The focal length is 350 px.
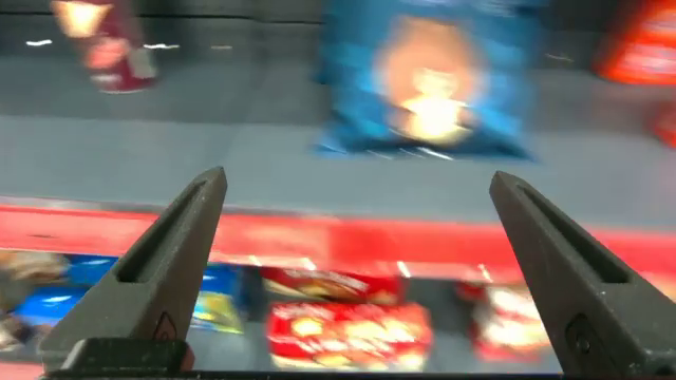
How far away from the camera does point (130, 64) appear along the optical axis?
16.39 inches

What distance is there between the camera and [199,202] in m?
0.100

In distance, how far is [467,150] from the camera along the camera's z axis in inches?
13.17

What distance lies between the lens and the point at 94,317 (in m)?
0.066

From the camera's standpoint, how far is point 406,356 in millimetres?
491

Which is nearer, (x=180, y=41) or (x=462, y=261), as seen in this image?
(x=462, y=261)

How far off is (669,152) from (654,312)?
373 mm

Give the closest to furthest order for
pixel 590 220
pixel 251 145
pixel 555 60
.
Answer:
pixel 590 220 → pixel 251 145 → pixel 555 60

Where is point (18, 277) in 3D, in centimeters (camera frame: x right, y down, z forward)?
(-52.5, 14.6, 57.1)

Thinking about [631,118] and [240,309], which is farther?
[240,309]

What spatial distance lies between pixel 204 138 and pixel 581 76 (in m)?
0.464

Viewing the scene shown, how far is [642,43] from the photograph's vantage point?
0.415 m

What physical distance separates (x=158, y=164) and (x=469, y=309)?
1.730 feet

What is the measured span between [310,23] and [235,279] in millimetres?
397

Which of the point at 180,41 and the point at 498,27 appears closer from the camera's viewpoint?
the point at 498,27

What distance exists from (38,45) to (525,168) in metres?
0.646

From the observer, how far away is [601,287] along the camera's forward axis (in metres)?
0.074

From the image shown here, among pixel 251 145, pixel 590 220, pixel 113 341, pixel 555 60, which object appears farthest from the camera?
pixel 555 60

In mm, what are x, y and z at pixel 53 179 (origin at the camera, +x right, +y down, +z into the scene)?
(-259, -9, 315)

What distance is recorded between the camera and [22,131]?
37.1cm

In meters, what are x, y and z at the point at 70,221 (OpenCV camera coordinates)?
(-0.224, 0.027, 0.290)

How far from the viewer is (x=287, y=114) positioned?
0.386 metres

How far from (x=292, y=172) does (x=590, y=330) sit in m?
0.265
